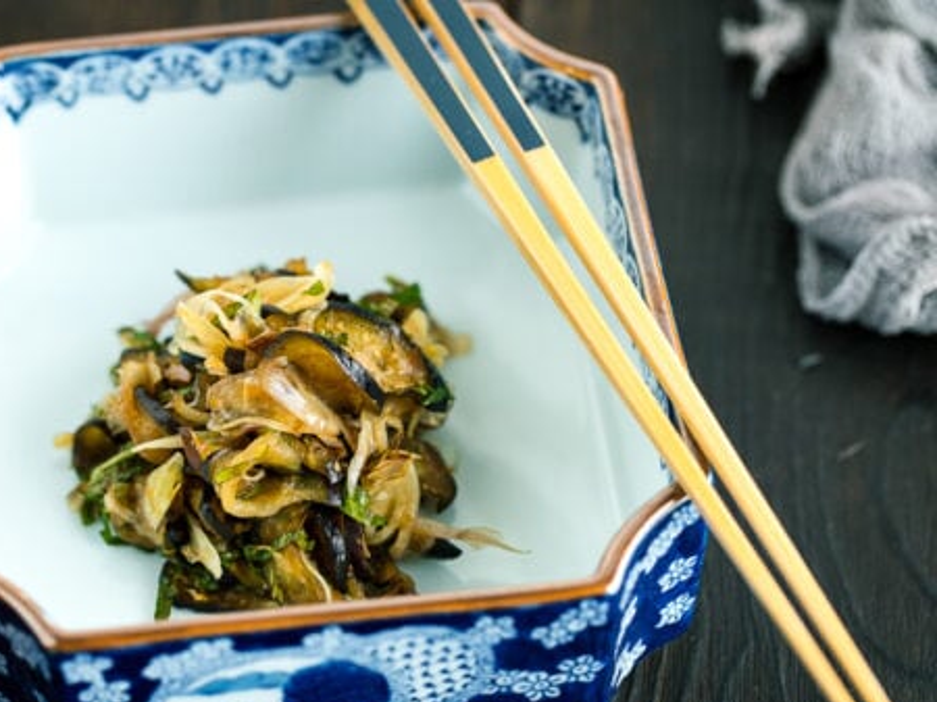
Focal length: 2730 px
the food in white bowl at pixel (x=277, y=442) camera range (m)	0.519
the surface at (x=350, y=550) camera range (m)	0.522
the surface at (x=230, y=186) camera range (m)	0.600
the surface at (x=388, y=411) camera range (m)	0.539
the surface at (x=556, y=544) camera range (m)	0.542
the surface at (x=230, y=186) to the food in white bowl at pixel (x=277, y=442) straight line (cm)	9.8
